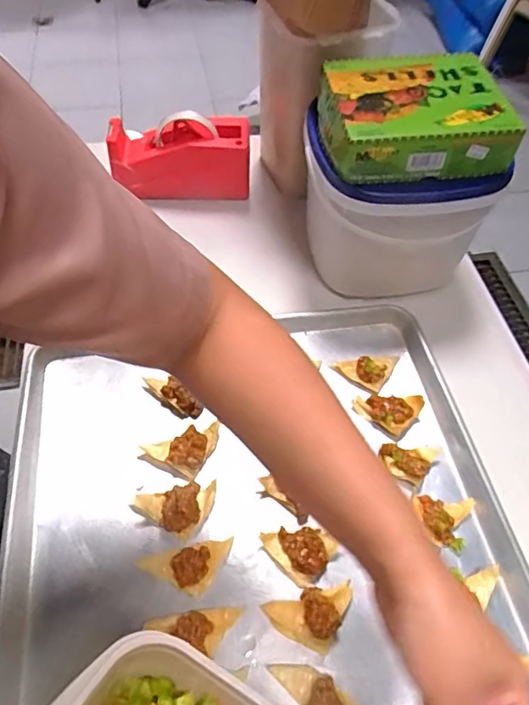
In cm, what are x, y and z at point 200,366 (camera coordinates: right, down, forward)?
(-4.0, 0.9, 31.4)

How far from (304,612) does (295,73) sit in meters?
0.61

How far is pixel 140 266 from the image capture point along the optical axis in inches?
9.96

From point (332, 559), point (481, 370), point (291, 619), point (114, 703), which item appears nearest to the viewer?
point (114, 703)

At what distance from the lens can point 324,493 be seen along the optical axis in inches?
11.63

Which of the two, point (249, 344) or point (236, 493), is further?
point (236, 493)

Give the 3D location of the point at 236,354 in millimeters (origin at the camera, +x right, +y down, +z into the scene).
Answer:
(-17, 1, 307)

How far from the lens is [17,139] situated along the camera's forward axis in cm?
18.8

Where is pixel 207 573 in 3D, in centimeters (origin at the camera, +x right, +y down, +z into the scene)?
(-5.1, 19.8, 45.4)

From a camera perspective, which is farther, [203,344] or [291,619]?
[291,619]

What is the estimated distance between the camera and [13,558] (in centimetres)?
47.1

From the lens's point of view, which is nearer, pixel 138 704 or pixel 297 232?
pixel 138 704

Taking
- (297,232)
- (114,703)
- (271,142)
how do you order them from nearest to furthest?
(114,703) < (297,232) < (271,142)

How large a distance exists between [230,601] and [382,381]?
29.3 cm

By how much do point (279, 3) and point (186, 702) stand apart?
0.72 meters

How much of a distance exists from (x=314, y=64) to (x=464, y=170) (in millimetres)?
224

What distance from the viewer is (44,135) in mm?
202

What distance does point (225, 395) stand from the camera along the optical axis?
1.029ft

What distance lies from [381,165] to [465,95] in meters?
0.14

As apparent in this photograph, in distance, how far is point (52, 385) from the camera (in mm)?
600

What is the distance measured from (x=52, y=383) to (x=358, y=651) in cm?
42.9

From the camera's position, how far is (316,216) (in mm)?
611

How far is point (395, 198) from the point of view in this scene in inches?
20.95
